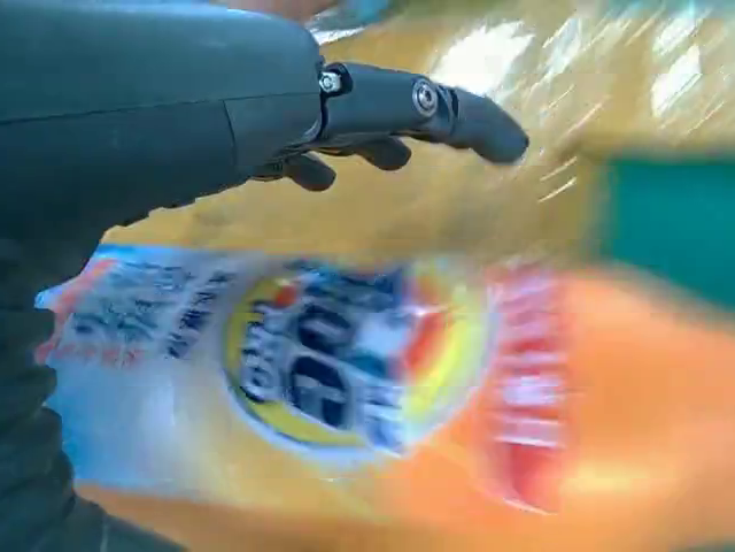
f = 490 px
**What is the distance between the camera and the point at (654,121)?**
253 mm

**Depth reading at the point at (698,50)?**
281 mm

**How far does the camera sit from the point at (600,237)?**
219 mm

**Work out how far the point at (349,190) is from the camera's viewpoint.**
270 mm

